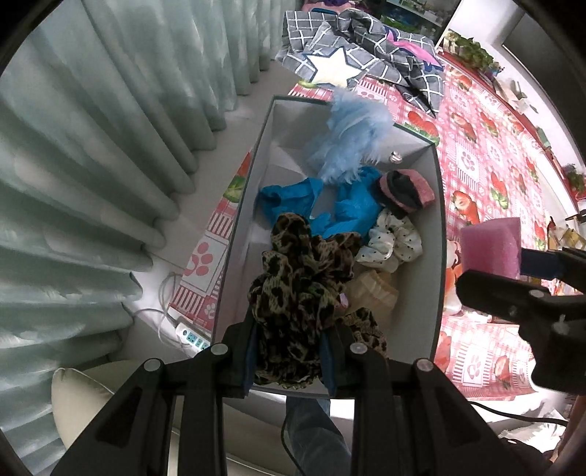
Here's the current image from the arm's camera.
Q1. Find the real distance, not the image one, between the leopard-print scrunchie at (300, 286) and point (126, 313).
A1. 0.919 metres

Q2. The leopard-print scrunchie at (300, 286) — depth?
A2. 0.102 metres

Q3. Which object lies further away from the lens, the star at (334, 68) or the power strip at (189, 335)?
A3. the power strip

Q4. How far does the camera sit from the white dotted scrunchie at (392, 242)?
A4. 0.217 metres

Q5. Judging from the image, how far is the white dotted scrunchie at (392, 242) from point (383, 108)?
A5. 0.138 metres

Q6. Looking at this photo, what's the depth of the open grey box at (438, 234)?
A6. 0.199 metres

